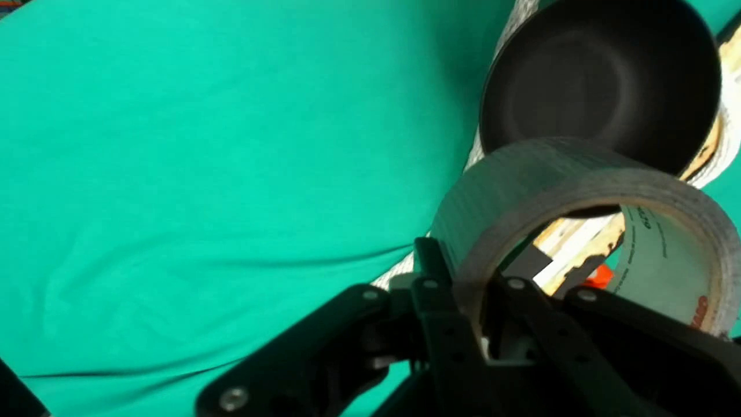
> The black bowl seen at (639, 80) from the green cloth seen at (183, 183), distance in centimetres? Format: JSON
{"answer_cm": 43.4}
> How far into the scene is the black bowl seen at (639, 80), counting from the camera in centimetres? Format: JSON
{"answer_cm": 35.3}
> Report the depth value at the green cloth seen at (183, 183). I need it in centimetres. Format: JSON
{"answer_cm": 43.9}
